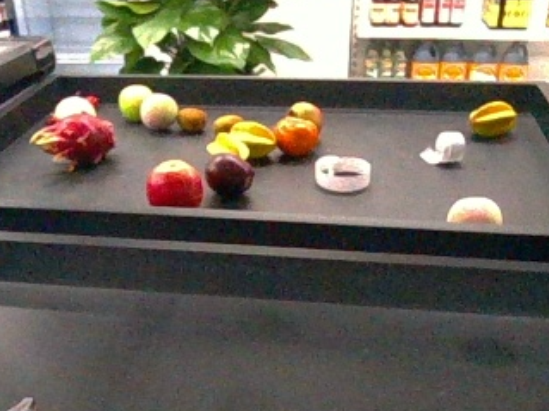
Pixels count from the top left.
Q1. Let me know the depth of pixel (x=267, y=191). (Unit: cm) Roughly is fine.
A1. roughly 120 cm

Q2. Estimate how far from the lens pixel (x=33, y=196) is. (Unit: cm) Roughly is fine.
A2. roughly 119 cm

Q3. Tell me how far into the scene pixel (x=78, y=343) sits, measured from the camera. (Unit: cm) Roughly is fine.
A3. roughly 82 cm

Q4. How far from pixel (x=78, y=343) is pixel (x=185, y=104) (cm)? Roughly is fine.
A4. roughly 92 cm

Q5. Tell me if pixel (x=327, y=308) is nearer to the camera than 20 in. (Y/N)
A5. N

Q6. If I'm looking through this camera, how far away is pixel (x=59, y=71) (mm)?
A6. roughly 1701 mm

